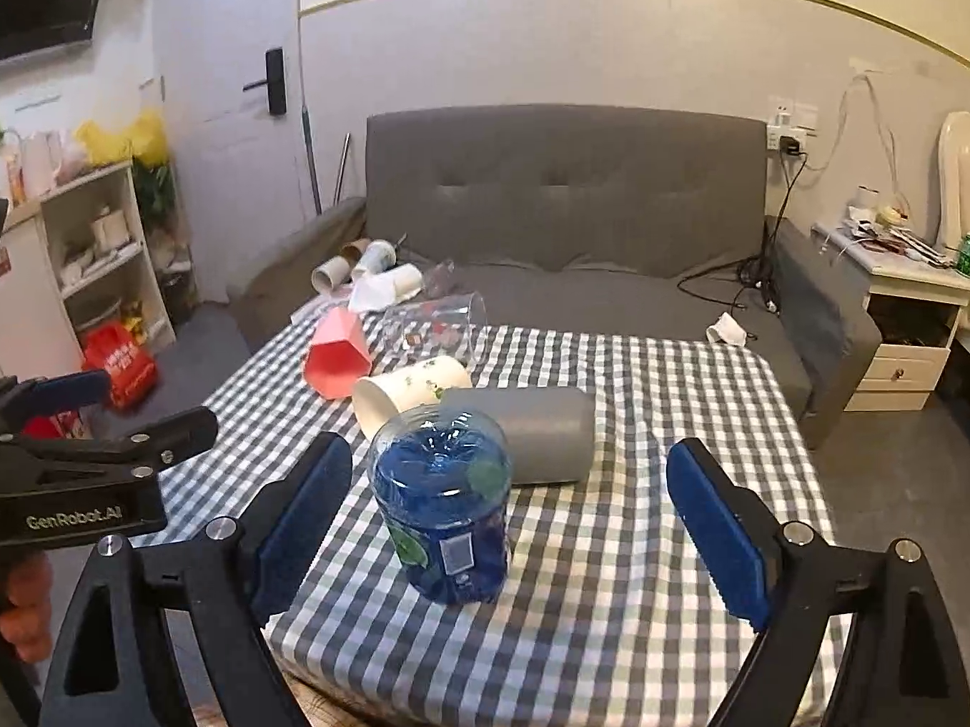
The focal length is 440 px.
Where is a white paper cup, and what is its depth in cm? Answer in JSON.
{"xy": [382, 397], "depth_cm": 31.7}
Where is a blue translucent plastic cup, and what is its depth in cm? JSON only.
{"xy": [441, 468], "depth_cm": 18.9}
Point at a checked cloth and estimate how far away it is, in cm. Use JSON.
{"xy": [608, 649], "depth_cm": 19.0}
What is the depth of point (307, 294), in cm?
107.8
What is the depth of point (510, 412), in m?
0.286
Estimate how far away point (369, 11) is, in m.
1.097
